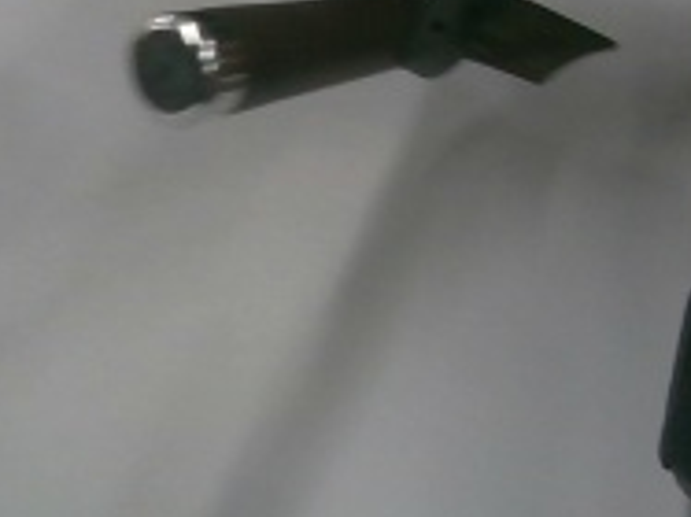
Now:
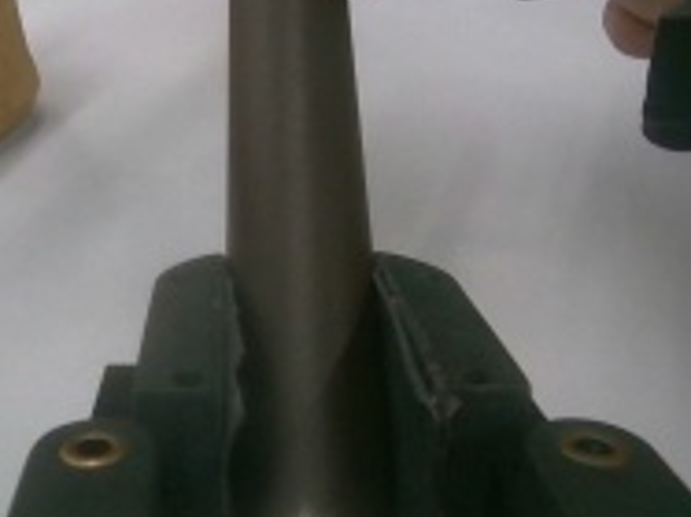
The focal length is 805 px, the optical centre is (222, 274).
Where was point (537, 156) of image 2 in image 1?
hidden
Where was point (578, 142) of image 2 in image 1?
hidden
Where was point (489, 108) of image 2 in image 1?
hidden
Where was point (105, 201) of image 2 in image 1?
out of view
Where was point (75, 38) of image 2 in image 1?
out of view
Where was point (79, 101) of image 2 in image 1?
out of view
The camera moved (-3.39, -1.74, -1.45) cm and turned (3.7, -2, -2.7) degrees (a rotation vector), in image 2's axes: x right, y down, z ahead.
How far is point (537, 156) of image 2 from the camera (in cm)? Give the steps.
In image 1: hidden, so can't triangulate
Depth by eye ≈ 36.1 cm
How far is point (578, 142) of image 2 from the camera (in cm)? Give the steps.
In image 1: hidden, so can't triangulate
Depth by eye ≈ 37.4 cm
